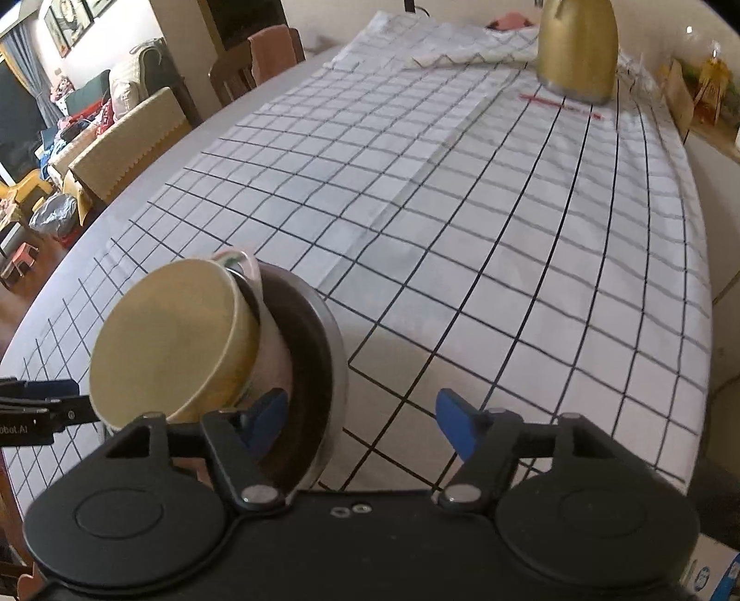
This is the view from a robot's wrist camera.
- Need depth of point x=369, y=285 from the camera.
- Close to 11.0in.
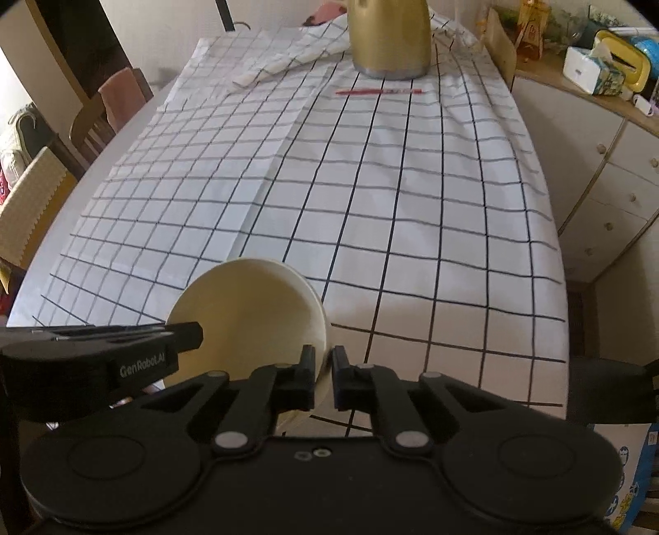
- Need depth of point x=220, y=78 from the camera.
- Close to 20.3in.
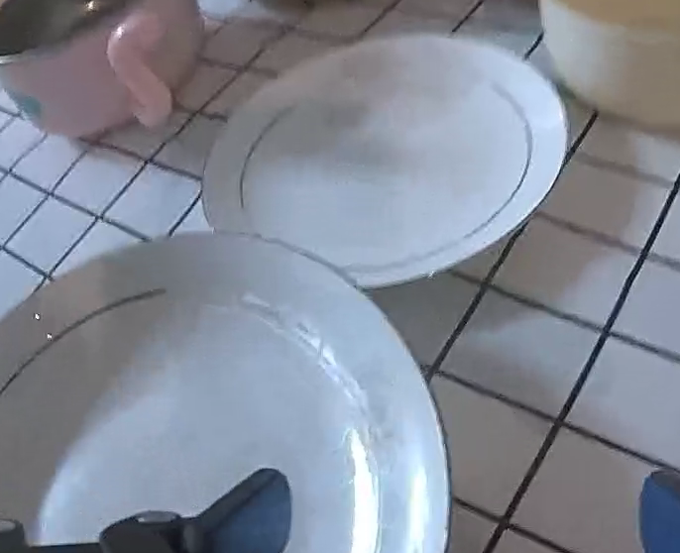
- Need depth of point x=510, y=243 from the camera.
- Close to 11.1in.
